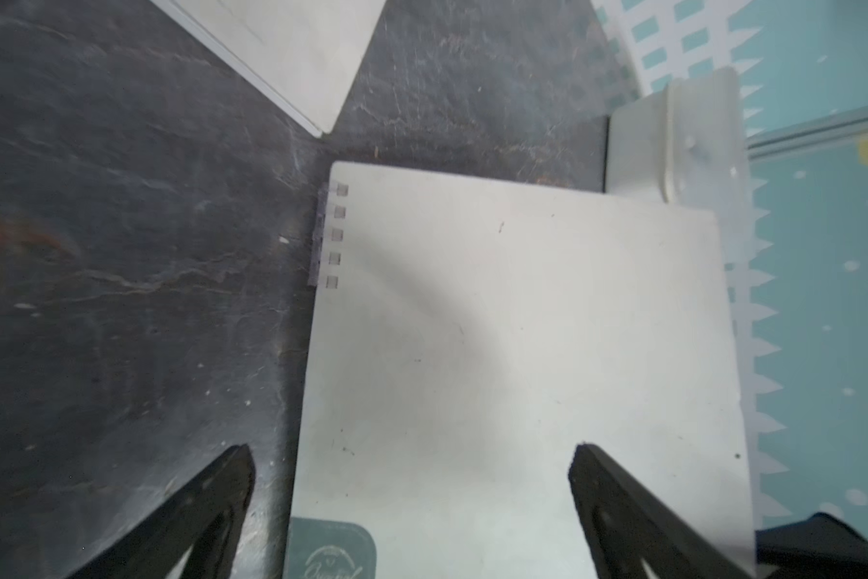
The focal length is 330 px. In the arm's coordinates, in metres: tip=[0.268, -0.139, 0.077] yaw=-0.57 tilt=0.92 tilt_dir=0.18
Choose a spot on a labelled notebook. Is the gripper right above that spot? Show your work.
Labelled notebook: at (523, 324)
Spot straight below the gripper: (323, 429)
Error right in the picture ≈ 0.068 m
Error up in the picture ≈ 0.038 m
Picture right, in the arm's axes = (cos(yaw), sin(yaw)) = (cos(-0.57), sin(-0.57)) = (0.842, -0.540)
Picture up, in the arm's axes = (-sin(yaw), cos(yaw)) = (0.540, 0.842)
Move = error right × picture right + error up × picture up = 0.068 × (0.842, -0.540) + 0.038 × (0.540, 0.842) = (0.078, -0.005) m
New position = tip + move = (0.268, -0.139) + (0.078, -0.005) = (0.346, -0.144) m
Length of the move = √(0.078² + (-0.005)²) = 0.078 m
Lined up (within 0.02 m)? 0.078 ≥ 0.02, so no
